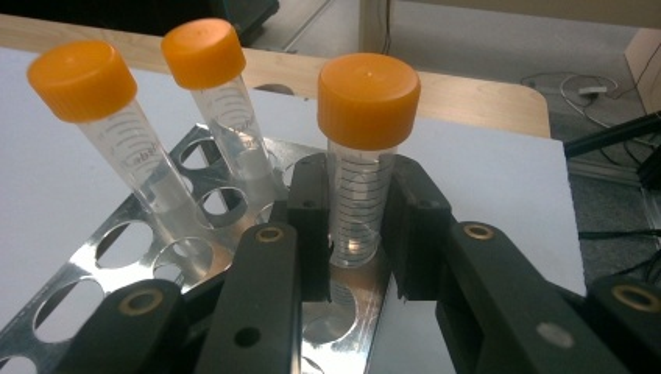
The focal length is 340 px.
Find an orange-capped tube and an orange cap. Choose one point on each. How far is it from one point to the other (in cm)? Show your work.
Orange-capped tube: pixel (368, 81), depth ~ 6.2 cm
Orange cap: pixel (78, 75), depth ~ 7.8 cm
Gap across the image ~ 6.6 cm
Depth gap = 7.8 - 6.2 = 1.6 cm
Total distance = sqrt(gap across the image**2 + depth gap**2) = sqrt(6.6**2 + 1.6**2) = 6.8 cm
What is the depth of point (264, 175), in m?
0.130
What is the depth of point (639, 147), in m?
1.226
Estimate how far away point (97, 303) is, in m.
0.177
